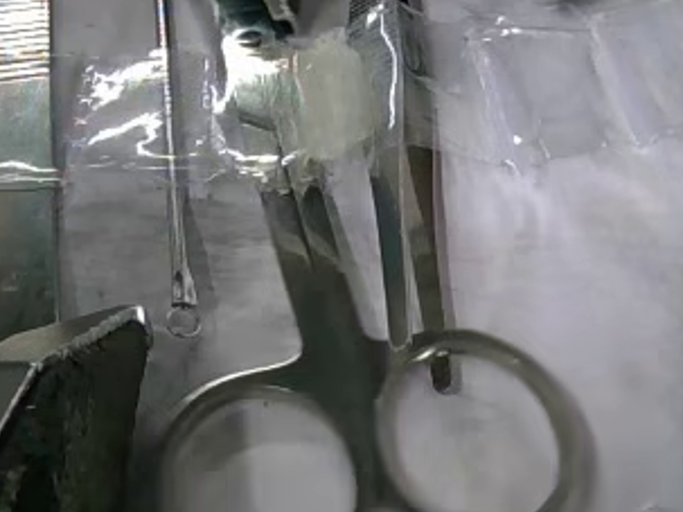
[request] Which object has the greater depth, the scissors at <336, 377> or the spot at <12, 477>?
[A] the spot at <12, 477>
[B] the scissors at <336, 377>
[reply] B
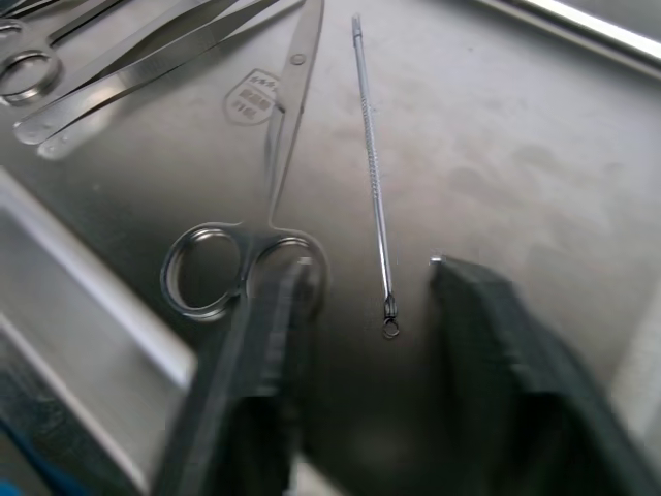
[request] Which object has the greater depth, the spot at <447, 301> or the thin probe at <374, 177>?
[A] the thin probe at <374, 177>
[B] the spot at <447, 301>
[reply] A
